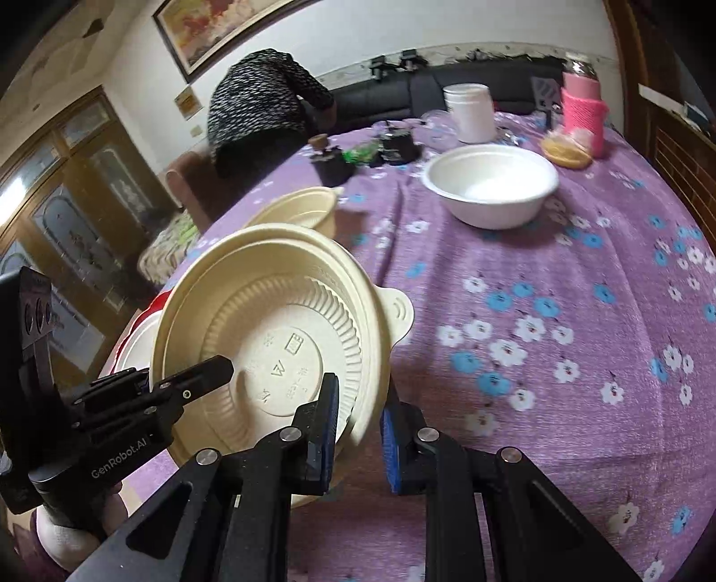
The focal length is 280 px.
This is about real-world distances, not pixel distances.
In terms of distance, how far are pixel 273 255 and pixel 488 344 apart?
159 mm

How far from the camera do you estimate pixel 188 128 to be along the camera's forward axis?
186.6cm

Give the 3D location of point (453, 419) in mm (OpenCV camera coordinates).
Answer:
(64, 71, 160)

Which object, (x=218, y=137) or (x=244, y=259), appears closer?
(x=244, y=259)

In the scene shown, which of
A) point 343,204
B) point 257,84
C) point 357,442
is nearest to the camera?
point 357,442

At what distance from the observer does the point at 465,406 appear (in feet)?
0.531

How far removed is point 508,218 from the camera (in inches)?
8.65

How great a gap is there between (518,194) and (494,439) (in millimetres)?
267

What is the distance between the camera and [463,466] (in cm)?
6.0

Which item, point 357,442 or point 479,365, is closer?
point 357,442

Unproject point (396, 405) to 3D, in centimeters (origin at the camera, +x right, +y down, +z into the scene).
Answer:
(1.5, 3.5, 9.4)

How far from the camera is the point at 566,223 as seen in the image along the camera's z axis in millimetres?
220

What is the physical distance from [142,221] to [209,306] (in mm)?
3390

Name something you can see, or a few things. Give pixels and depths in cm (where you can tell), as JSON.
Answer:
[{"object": "white jar", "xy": [470, 112], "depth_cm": 34.8}, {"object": "pink-sleeved bottle", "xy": [581, 112]}]

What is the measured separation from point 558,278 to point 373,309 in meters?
0.192

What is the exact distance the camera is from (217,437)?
146 millimetres

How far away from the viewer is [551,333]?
167 millimetres

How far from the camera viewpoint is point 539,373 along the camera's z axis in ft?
0.505
